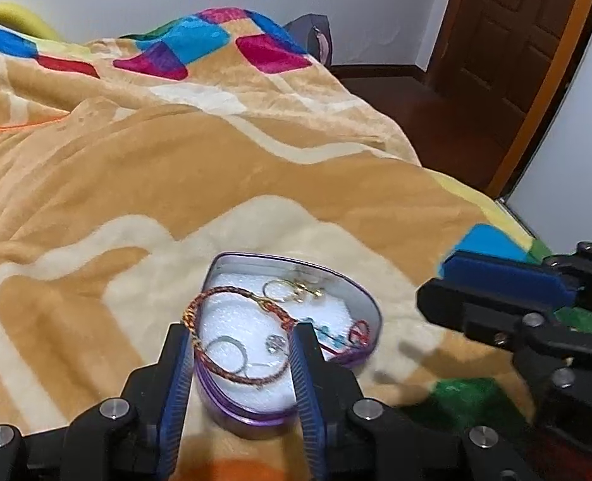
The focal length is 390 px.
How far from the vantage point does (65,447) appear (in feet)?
0.193

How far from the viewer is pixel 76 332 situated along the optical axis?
18.6 centimetres

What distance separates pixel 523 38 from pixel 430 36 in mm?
616

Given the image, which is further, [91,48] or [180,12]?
[180,12]

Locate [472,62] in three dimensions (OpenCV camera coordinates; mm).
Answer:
(954, -918, 1745)

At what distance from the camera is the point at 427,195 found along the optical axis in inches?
13.12

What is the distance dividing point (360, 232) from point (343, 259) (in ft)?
0.103

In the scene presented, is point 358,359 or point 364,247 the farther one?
point 364,247

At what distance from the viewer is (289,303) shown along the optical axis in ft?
0.721

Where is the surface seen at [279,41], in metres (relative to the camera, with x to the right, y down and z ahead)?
(-0.022, -0.367, 0.652)

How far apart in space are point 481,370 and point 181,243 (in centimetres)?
21.0

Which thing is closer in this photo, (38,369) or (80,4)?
(38,369)

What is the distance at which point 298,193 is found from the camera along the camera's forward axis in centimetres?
29.9

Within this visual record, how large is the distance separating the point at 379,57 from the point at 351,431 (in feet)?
7.069

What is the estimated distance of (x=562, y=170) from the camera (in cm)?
99.7

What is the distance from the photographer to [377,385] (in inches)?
7.81

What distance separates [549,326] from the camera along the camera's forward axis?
0.102 meters

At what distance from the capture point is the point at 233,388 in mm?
171

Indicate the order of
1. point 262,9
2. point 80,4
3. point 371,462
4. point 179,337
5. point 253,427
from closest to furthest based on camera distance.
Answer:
point 371,462
point 179,337
point 253,427
point 80,4
point 262,9

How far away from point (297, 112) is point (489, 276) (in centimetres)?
47.0

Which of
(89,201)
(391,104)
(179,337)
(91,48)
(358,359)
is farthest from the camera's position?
(391,104)

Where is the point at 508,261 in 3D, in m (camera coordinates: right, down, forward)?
(0.089, 0.009, 0.145)

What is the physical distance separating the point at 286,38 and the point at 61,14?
35.28 inches
